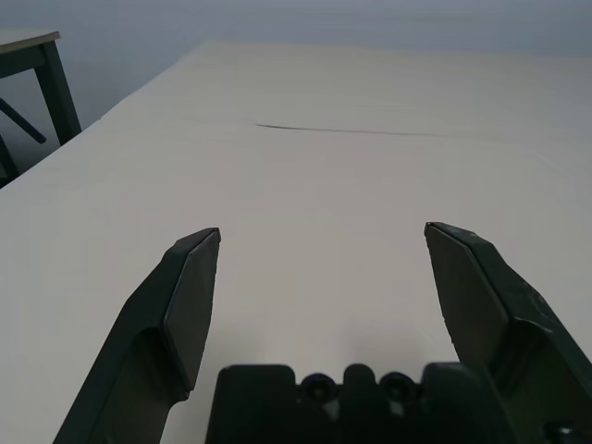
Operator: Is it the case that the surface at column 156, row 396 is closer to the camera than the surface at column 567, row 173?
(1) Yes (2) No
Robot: 1
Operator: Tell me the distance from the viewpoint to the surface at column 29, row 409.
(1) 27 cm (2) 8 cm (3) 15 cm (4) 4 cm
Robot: 3
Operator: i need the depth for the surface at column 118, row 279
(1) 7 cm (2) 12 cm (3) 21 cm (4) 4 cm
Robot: 3
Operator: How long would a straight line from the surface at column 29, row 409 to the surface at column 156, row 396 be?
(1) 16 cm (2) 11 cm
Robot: 2
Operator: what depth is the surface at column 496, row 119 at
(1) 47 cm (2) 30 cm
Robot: 1
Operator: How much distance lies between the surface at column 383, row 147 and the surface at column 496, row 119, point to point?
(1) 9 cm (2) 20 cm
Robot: 2
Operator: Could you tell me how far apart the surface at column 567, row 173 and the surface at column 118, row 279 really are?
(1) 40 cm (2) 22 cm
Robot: 1
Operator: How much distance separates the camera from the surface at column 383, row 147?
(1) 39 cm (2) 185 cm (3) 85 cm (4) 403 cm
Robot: 1
